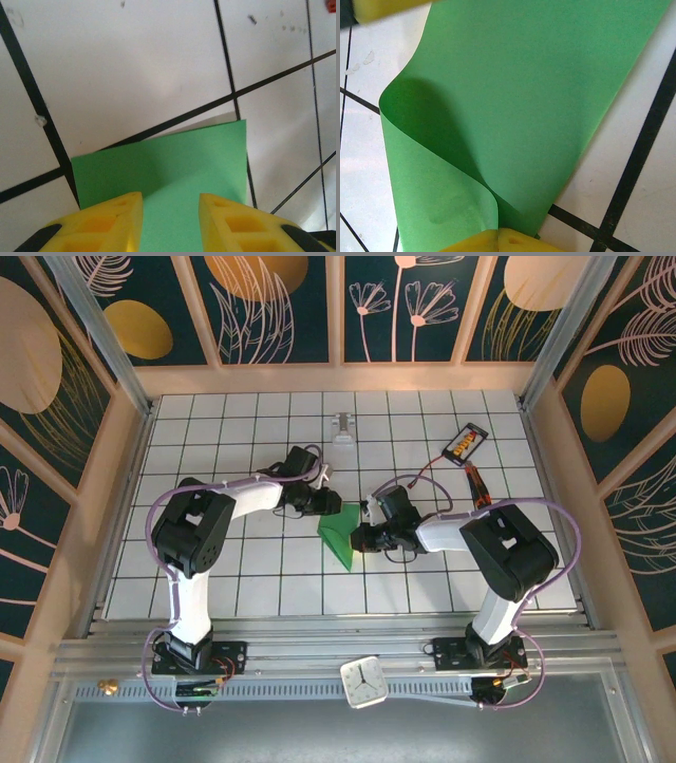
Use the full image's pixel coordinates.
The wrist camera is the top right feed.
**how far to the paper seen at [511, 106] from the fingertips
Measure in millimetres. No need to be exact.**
~51 mm

